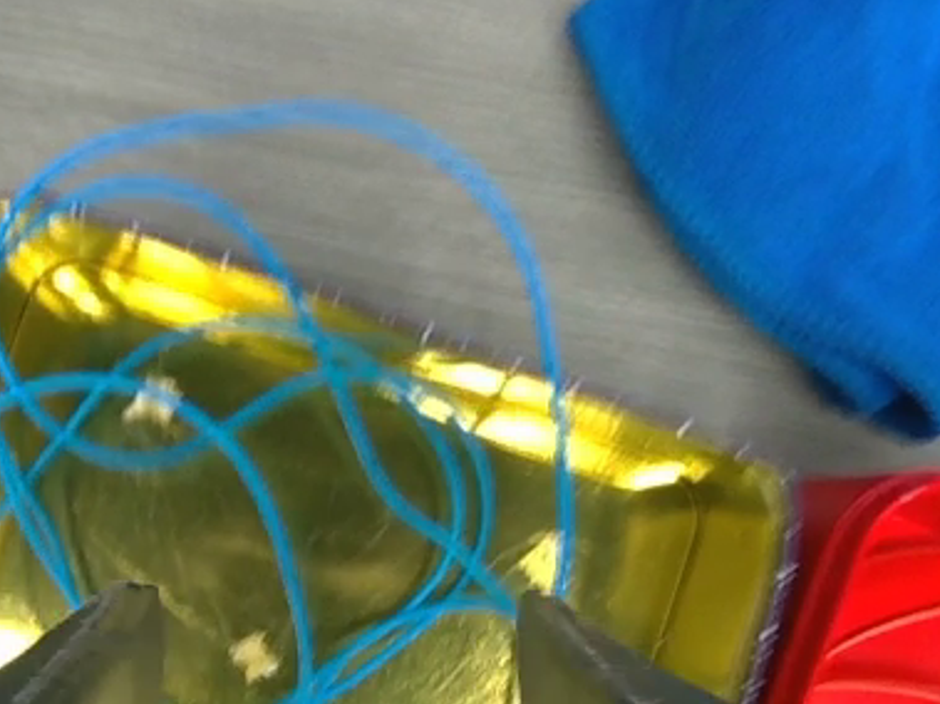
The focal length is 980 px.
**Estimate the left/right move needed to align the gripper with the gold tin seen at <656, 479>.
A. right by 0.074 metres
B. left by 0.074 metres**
A

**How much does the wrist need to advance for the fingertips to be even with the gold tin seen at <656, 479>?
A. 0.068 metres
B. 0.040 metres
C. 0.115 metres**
A

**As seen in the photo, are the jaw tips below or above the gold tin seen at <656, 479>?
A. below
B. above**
A

